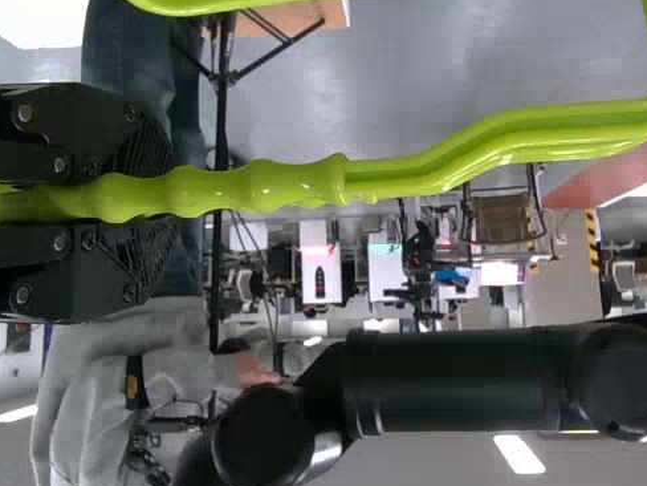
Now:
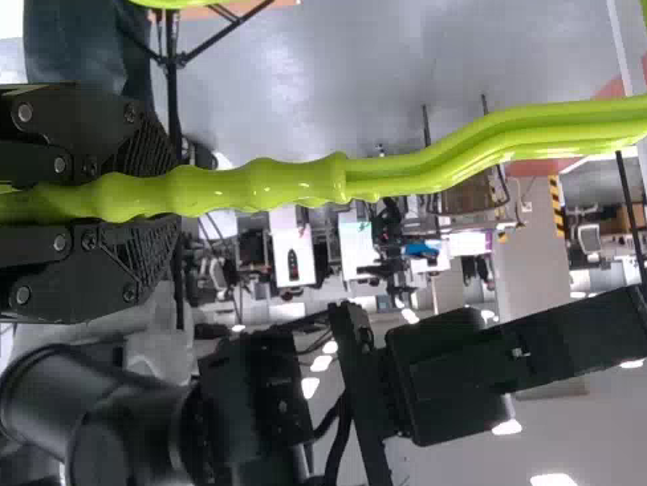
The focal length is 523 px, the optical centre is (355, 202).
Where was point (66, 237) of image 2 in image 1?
on the gripper
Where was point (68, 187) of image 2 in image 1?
on the gripper
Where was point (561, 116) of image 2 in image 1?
moved
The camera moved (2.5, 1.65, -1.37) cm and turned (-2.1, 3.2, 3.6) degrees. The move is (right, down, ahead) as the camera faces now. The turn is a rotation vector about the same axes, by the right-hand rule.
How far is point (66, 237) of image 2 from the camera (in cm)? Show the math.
Same point in image 1: it moves with the camera, so can't triangulate
Estimated depth ≈ 15.1 cm
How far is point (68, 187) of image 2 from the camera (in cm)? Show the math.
Same point in image 1: it moves with the camera, so can't triangulate
Estimated depth ≈ 15.2 cm
